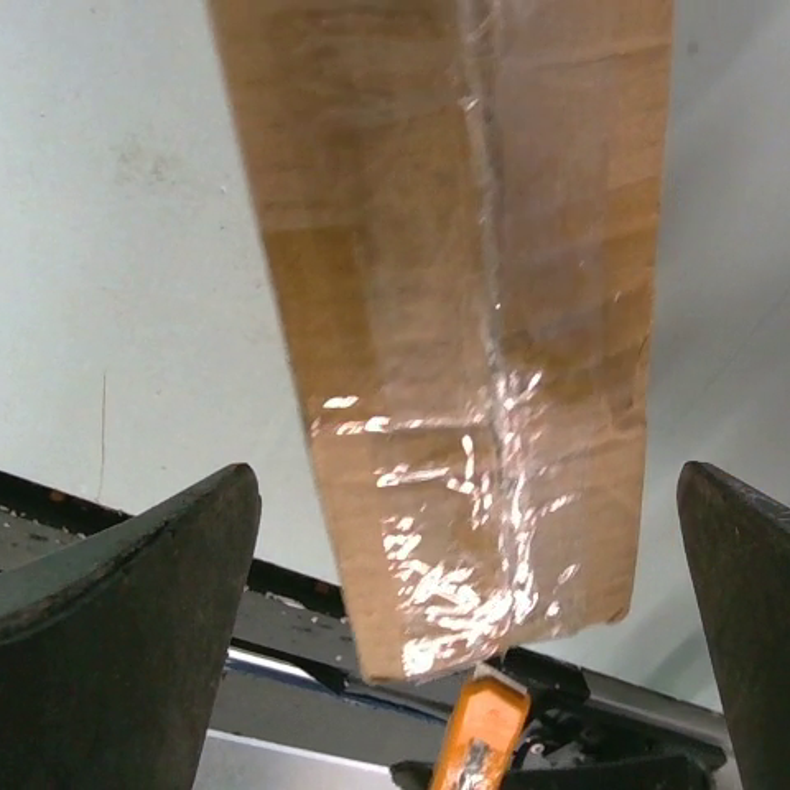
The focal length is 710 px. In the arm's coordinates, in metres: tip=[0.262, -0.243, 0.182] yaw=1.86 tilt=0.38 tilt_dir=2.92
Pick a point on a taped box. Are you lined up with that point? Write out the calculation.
Taped box: pixel (451, 119)
Where the gripper would land: (467, 480)
Gap right in the image ~ -0.002 m
Gap up in the image ~ 0.074 m
Image right, in the arm's axes = (cos(yaw), sin(yaw)) = (cos(1.86), sin(1.86)) = (-0.285, 0.958)
Image up, in the arm's axes = (-sin(yaw), cos(yaw)) = (-0.958, -0.285)
Move = gap right * image right + gap up * image up = -0.002 * (-0.285, 0.958) + 0.074 * (-0.958, -0.285) = (-0.070, -0.023) m
New position = tip + move = (0.262, -0.243) + (-0.070, -0.023) = (0.192, -0.266) m
Distance to move = sqrt((-0.070)**2 + (-0.023)**2) = 0.074 m
Lined up (within 0.02 m)? 0.074 >= 0.02, so no
